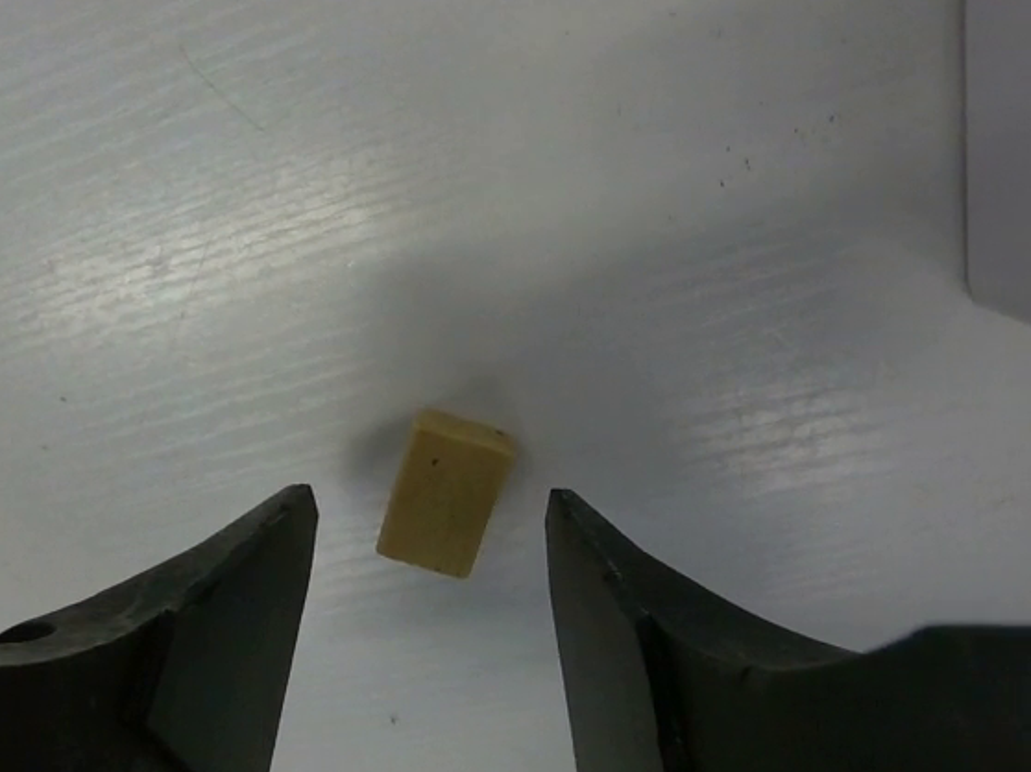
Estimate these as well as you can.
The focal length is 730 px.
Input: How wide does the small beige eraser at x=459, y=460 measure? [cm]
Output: 2.1 cm
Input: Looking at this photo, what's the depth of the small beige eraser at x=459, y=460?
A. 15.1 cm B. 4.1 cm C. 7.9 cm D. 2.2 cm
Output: A
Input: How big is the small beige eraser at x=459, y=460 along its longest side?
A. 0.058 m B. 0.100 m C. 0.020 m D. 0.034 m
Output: D
